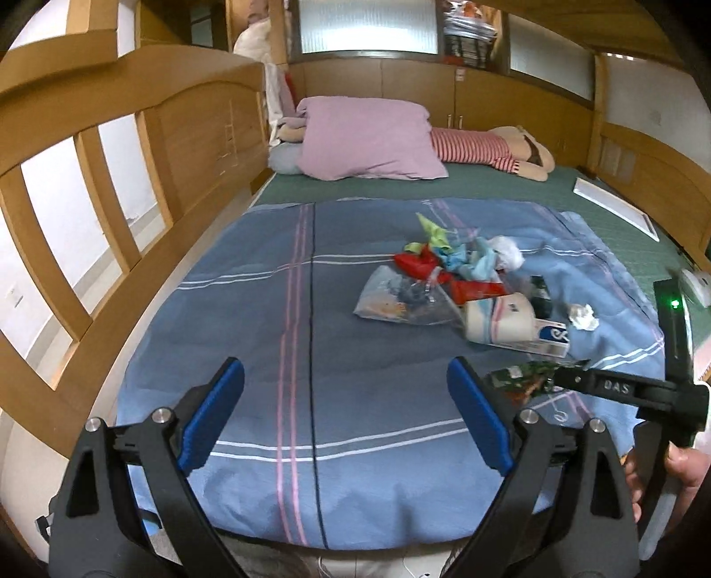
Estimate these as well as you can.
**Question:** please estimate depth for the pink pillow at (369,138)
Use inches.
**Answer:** approx. 31.6in

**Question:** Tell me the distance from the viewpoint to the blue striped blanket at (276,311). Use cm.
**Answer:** approx. 38.6cm

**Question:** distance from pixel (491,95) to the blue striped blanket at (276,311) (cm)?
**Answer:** approx. 151.2cm

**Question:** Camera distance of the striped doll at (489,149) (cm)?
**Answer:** approx. 92.6cm

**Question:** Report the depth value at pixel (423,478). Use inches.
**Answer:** approx. 8.1in

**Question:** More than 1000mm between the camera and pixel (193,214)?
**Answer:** no

